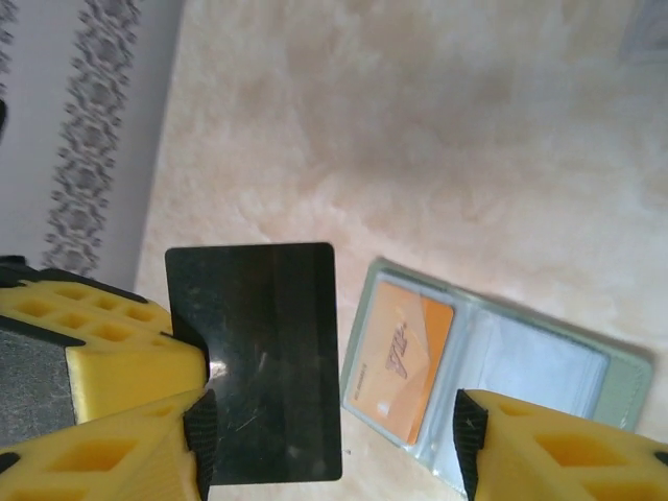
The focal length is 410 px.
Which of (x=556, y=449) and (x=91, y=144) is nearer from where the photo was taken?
(x=556, y=449)

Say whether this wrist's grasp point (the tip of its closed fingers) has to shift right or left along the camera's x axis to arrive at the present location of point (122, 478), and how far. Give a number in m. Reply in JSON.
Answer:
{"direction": "left", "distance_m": 0.030}

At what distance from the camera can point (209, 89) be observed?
0.476 metres

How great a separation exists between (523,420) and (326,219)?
25.4cm

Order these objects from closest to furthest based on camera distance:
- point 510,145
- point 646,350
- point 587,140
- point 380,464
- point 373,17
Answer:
point 646,350 < point 587,140 < point 510,145 < point 380,464 < point 373,17

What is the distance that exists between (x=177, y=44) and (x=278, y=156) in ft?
1.027

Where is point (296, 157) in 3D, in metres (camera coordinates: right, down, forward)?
(-0.032, -0.083, 0.349)

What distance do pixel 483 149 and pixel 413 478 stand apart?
0.197 meters

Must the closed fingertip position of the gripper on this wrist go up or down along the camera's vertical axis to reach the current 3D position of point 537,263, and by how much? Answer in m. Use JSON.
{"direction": "up", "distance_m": 0.031}

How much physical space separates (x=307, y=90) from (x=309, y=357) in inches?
10.77

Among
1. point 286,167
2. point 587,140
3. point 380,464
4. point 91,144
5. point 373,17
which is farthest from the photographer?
point 91,144

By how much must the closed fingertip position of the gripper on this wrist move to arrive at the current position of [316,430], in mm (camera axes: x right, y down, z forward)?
(-7, 24, 46)

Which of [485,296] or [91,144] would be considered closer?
[485,296]

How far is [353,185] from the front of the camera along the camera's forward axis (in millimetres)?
300

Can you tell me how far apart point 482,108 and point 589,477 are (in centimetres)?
21.6

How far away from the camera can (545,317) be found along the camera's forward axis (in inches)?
7.90

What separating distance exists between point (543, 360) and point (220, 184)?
1.155ft

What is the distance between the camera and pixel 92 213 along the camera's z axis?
1.934ft

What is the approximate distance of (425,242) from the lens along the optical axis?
25.3 centimetres

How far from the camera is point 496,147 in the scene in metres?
0.225

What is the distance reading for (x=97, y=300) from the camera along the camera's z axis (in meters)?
0.144

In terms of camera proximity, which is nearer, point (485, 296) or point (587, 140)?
point (587, 140)

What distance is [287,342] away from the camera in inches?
5.32

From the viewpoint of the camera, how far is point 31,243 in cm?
54.8

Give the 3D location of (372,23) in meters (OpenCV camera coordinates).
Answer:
(0.028, -0.170, 0.300)

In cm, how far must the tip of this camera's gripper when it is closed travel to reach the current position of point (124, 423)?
4.4

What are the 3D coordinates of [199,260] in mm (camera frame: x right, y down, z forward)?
(-43, 2, 131)
